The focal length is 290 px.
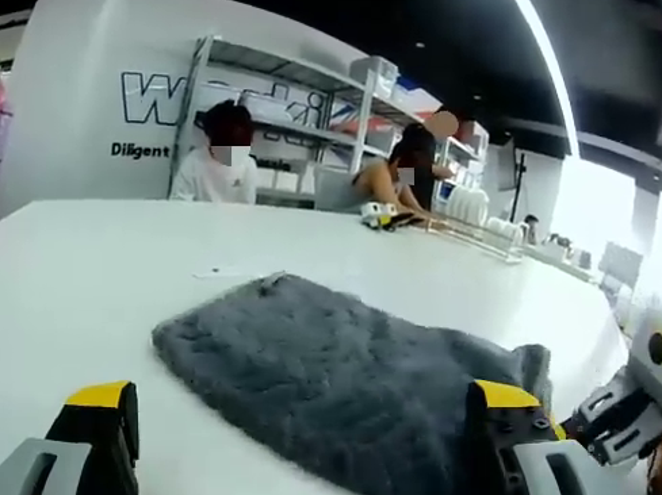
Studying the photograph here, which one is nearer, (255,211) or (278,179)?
(255,211)

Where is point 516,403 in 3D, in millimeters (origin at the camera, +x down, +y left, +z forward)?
(57, -72, 80)

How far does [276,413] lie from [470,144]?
18.597 feet

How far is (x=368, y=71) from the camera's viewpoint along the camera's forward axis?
2.383 metres

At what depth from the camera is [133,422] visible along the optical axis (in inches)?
2.85

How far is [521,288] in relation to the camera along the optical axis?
659 mm

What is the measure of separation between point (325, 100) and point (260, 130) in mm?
895

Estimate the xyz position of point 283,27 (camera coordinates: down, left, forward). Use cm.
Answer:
(-232.7, 41.8, 233.7)

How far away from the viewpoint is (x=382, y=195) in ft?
4.975

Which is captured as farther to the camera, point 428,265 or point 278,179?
point 278,179

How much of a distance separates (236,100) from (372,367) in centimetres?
241.4

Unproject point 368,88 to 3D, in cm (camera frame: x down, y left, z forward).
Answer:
(-152.1, -39.6, 244.0)

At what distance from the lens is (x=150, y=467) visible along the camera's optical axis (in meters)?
0.094

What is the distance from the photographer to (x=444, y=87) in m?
3.741

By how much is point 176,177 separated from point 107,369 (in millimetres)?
1190

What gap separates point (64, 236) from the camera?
341 millimetres

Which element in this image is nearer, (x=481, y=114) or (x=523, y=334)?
(x=523, y=334)

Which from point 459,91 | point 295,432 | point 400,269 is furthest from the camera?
point 459,91

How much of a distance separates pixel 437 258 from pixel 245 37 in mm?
2732

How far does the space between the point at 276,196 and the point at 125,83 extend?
1.735 metres

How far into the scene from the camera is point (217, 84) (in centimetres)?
216.4

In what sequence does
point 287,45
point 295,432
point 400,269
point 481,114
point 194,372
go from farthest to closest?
point 481,114 → point 287,45 → point 400,269 → point 194,372 → point 295,432

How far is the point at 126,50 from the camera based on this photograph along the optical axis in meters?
1.510
